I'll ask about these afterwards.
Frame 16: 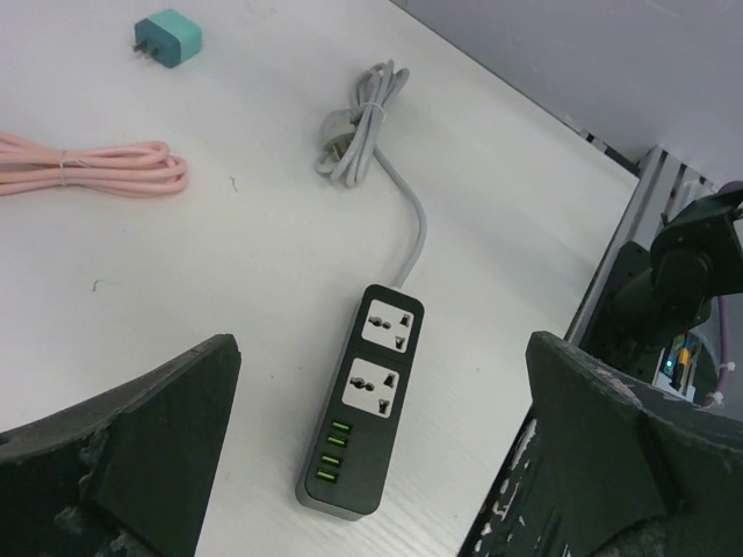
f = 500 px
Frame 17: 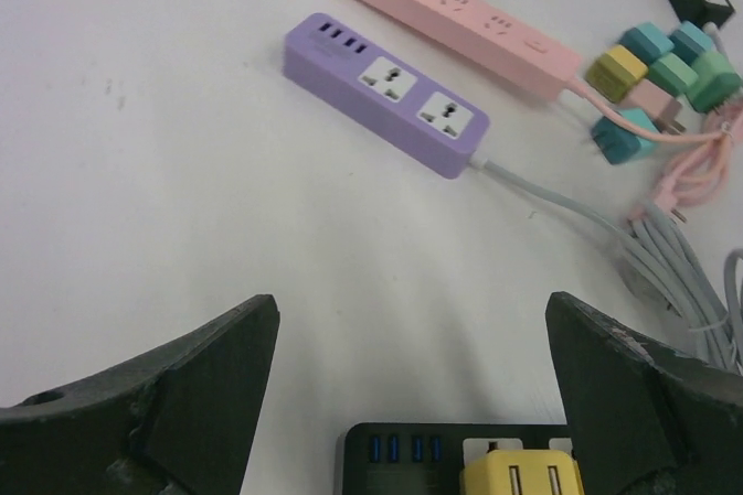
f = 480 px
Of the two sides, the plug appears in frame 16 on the left.
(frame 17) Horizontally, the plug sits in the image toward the right.
